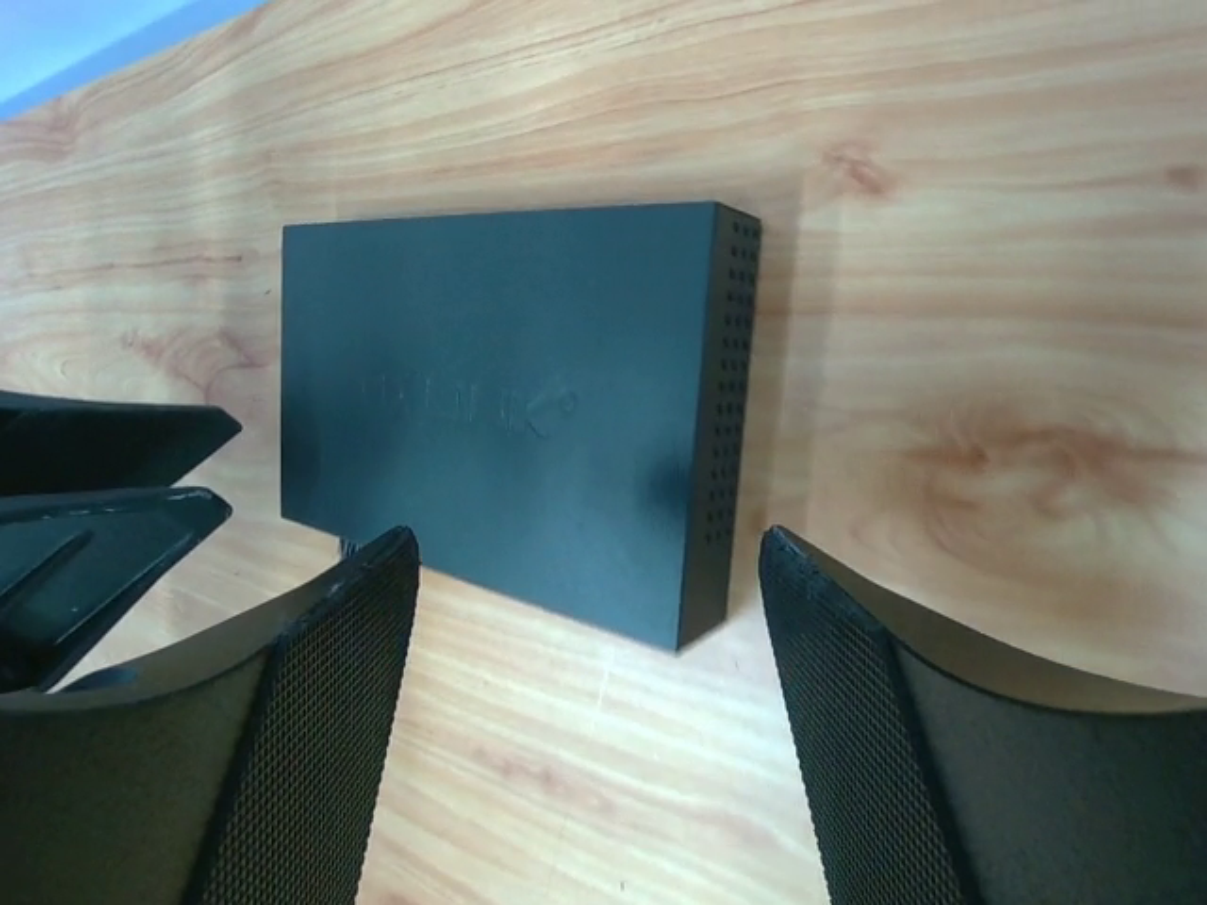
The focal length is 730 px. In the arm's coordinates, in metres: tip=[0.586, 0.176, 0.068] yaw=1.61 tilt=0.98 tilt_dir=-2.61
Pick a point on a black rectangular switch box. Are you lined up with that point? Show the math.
Black rectangular switch box: pixel (513, 385)
Spot straight below the gripper: (643, 535)
Offset right in the image ~ -0.038 m
Offset up in the image ~ 0.036 m
Image right, in the arm's axes = (cos(yaw), sin(yaw)) = (cos(1.61), sin(1.61)) = (-0.039, 0.999)
Image up, in the arm's axes = (-sin(yaw), cos(yaw)) = (-0.999, -0.039)
Move = offset right * image right + offset up * image up = -0.038 * (-0.039, 0.999) + 0.036 * (-0.999, -0.039) = (-0.034, -0.039) m
Goal = tip + move = (0.586, 0.176) + (-0.034, -0.039) = (0.552, 0.137) m
Distance to move = sqrt((-0.034)**2 + (-0.039)**2) = 0.052 m
Lined up (within 0.02 m)? 0.052 >= 0.02, so no
